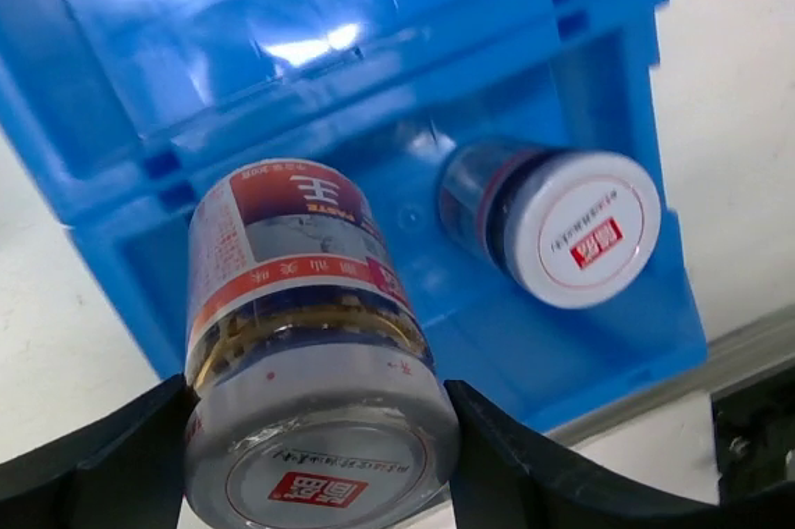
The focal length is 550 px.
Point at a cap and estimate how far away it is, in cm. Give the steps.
Location: (582, 223)
Edge pixels: (545, 301), (617, 155)
Apparent size = sqrt((617 - 545)**2 + (301 - 155)**2) = 163 px
Physical size ~ 6.0 cm
Depth = focal length * physical size / apparent size = 550 * 6.0 / 163 = 20.2 cm
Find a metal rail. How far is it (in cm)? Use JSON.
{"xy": [753, 352], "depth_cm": 38.0}
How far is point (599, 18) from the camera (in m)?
0.18
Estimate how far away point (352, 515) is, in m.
0.13
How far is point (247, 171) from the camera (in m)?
0.16
